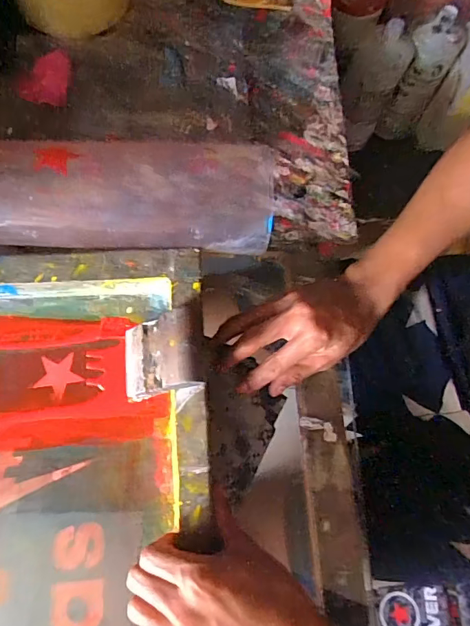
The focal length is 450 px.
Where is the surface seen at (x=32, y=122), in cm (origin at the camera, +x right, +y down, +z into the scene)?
(-22.7, -21.5, 49.4)

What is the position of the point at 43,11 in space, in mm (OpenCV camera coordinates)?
(-219, -345, 499)

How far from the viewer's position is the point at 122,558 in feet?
1.212

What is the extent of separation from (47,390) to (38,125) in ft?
0.978

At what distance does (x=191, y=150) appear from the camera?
48.9 cm

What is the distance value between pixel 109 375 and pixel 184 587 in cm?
18.5

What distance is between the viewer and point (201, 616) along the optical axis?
297mm

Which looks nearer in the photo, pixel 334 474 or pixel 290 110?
pixel 334 474

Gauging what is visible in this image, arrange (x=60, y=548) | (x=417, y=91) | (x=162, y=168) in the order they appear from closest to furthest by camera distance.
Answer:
(x=60, y=548)
(x=162, y=168)
(x=417, y=91)

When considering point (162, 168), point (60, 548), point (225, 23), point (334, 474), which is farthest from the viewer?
point (225, 23)

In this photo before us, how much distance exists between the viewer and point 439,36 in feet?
2.100

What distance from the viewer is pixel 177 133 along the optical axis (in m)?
0.496

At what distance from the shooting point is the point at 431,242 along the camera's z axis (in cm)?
41.4

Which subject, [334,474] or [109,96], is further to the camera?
[109,96]

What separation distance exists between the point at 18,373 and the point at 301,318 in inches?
10.22

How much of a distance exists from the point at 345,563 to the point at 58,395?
287mm

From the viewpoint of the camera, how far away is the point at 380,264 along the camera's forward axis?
0.420 meters

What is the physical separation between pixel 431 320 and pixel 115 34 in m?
0.497

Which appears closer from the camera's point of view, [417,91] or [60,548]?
[60,548]

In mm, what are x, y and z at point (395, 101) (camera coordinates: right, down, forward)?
(257, -342, 728)

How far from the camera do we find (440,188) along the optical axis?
15.96 inches

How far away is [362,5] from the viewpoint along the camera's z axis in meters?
0.731

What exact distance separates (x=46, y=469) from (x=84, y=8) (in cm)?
50.2
